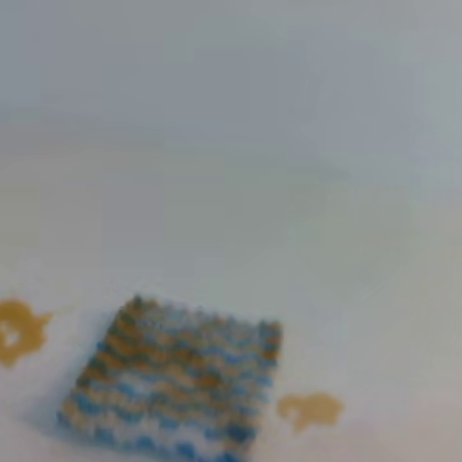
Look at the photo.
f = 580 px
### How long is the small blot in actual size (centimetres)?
3.8

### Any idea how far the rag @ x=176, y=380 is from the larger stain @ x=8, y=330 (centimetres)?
10.9

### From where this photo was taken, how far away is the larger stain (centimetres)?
35.5

